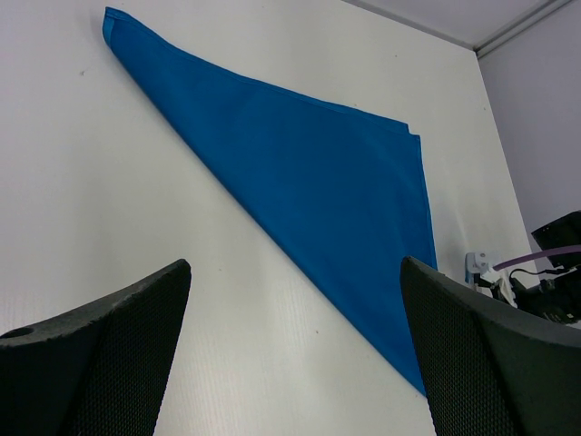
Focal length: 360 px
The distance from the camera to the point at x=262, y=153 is 419 mm.
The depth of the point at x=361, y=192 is 492 mm.
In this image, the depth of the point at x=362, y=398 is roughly 418 mm.
